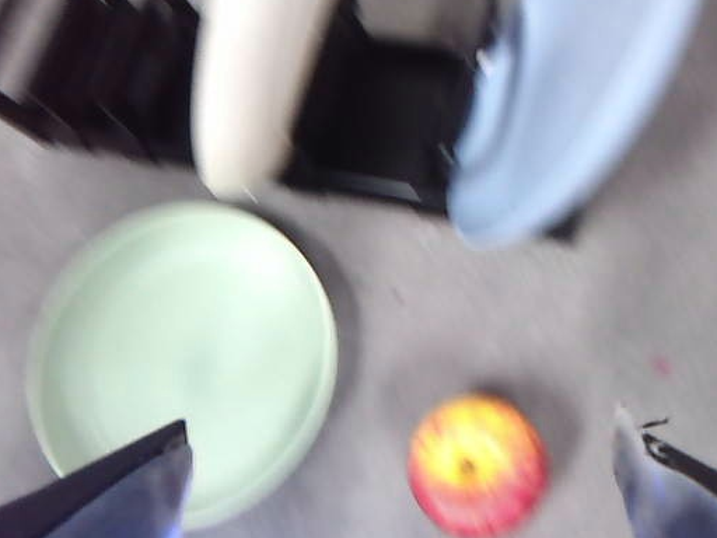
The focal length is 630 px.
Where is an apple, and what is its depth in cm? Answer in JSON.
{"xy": [478, 458], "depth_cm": 30.3}
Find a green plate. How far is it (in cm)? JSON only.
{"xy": [192, 317], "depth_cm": 41.8}
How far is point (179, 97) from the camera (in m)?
0.452
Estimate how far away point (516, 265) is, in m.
0.384
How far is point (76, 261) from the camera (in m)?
0.444
